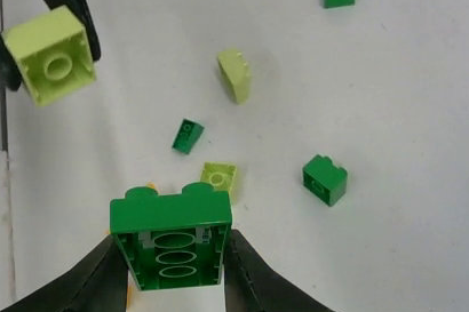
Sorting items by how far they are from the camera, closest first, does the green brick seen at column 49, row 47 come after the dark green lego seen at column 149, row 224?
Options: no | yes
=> yes
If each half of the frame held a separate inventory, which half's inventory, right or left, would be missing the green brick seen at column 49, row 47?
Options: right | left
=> right
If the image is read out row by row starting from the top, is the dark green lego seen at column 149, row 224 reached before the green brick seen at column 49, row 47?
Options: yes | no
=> no
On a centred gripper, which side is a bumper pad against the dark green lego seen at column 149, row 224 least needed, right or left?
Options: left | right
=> right
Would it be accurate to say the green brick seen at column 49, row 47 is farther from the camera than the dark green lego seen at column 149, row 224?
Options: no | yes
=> yes
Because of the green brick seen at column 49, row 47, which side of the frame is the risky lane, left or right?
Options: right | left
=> left
